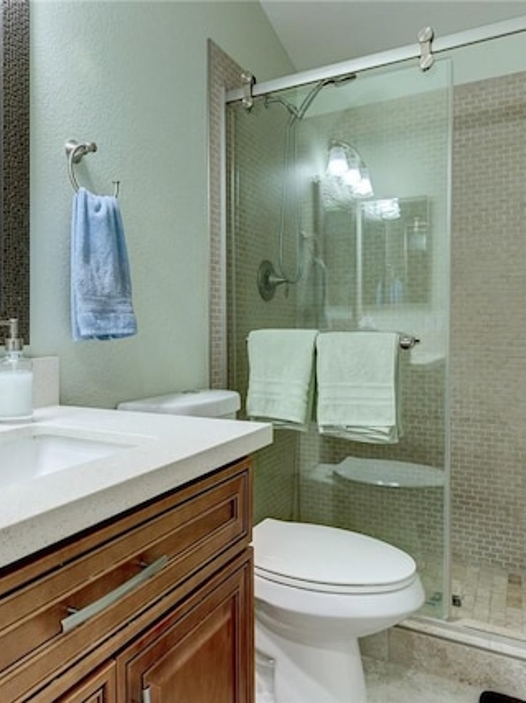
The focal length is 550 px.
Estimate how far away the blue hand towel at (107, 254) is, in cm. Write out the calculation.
Edge pixels: (99, 194), (104, 340)
Actual size ≈ 34.7 cm
Apparent size = √((104 - 99)² + (340 - 194)²) = 146 px
Distance from the camera = focal length × actual size / apparent size = 550 × 34.7 / 146 = 130.7 cm
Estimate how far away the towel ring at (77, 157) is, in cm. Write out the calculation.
Edge pixels: (76, 140), (76, 191)
Actual size ≈ 12.6 cm
Apparent size = 191 - 140 = 51 px
Distance from the camera = focal length × actual size / apparent size = 550 × 12.6 / 51 = 135.9 cm
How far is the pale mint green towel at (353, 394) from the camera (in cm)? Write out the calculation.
Edge pixels: (358, 331), (358, 441)
Actual size ≈ 36.2 cm
Apparent size = 441 - 331 = 110 px
Distance from the camera = focal length × actual size / apparent size = 550 × 36.2 / 110 = 181.0 cm
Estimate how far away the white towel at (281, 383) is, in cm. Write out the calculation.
Edge pixels: (282, 328), (282, 424)
Actual size ≈ 34.0 cm
Apparent size = 424 - 328 = 96 px
Distance from the camera = focal length × actual size / apparent size = 550 × 34.0 / 96 = 194.8 cm
